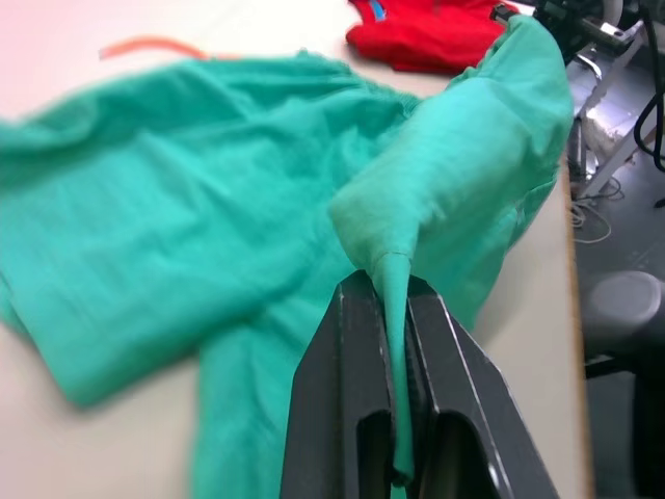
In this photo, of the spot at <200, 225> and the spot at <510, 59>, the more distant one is the spot at <200, 225>.
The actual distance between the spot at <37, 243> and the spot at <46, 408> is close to 9 centimeters.
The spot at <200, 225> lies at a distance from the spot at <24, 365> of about 12 centimeters.
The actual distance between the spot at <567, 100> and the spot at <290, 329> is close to 16 centimeters.
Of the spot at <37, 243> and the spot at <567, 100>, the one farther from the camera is the spot at <37, 243>.
